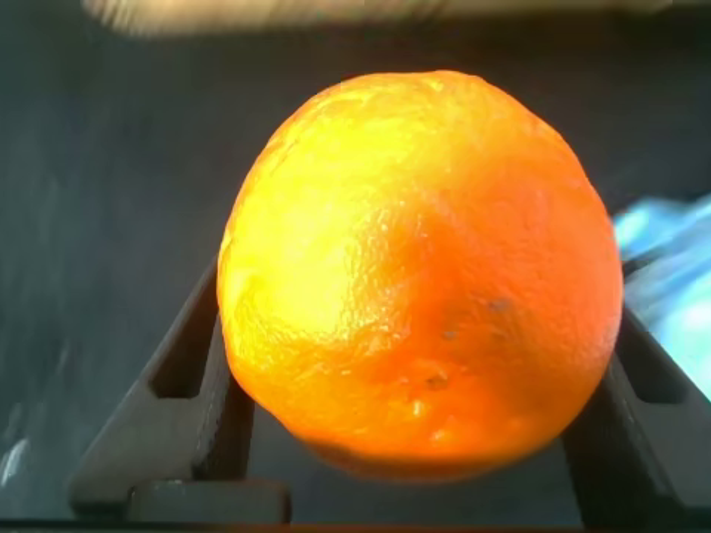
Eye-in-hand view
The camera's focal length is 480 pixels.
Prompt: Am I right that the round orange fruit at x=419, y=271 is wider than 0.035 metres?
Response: Yes.

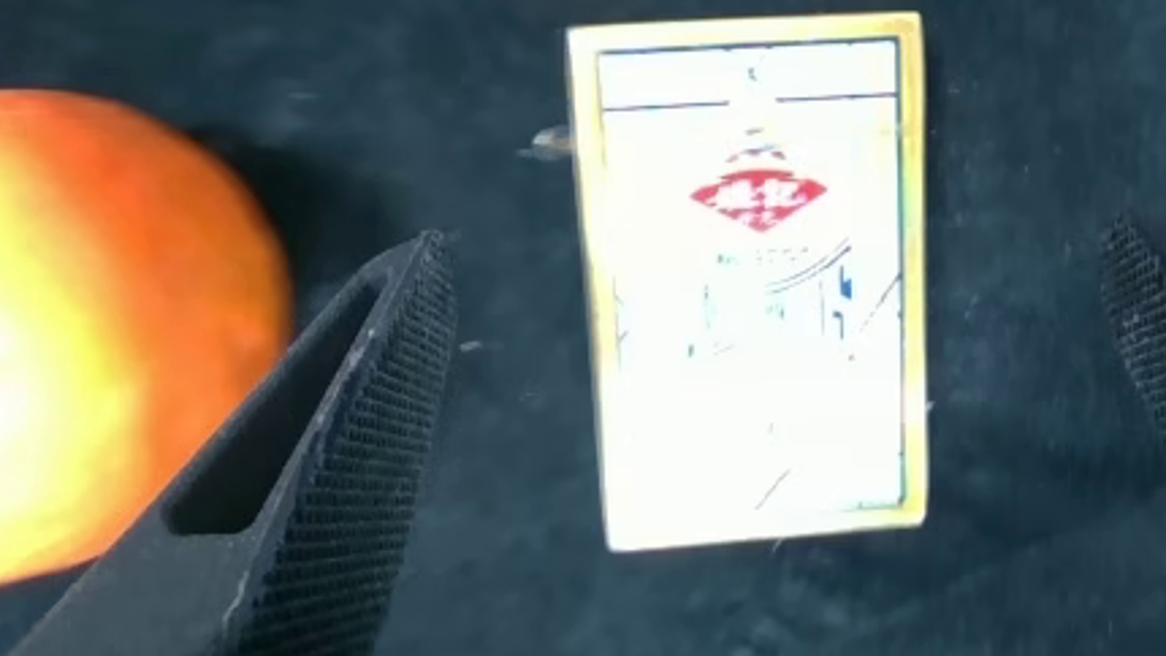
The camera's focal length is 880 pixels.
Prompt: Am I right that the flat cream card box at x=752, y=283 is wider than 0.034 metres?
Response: Yes.

